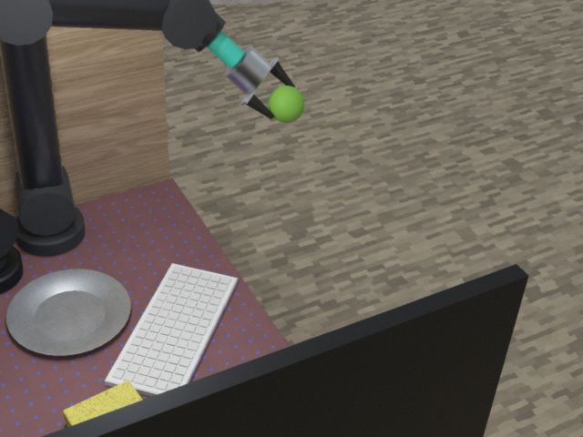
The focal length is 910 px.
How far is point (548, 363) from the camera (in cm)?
283.1
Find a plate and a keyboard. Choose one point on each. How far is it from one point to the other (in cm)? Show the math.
Plate: at (68, 311), depth ~ 162.1 cm
Keyboard: at (173, 330), depth ~ 157.9 cm
Offset across the image ~ 19.4 cm
Depth offset = 162.1 - 157.9 = 4.2 cm
Total distance = sqrt(offset across the image**2 + depth offset**2) = sqrt(19.4**2 + 4.2**2) = 19.8 cm
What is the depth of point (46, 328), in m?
1.589
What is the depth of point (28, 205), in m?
1.659
